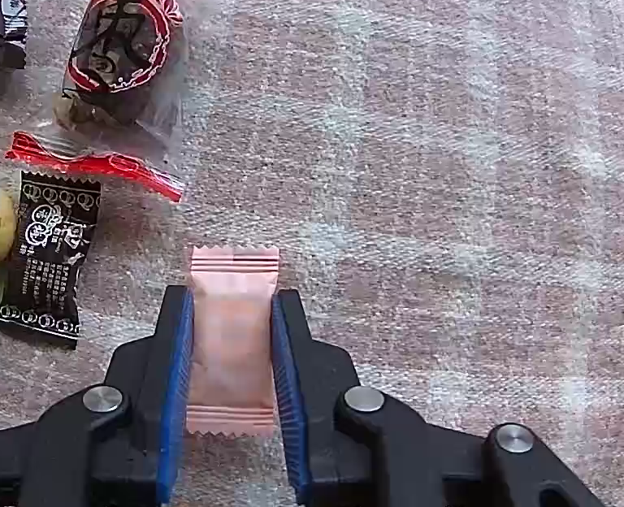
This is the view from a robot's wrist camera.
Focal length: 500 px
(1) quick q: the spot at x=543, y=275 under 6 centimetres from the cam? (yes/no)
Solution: no
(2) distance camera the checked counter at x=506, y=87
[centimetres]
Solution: around 16.2 centimetres
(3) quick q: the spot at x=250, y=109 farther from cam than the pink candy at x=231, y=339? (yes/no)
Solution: yes
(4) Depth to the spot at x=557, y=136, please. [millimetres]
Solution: around 159 millimetres
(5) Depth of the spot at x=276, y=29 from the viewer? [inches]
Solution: around 6.2 inches
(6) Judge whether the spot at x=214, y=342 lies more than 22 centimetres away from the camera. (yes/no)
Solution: no
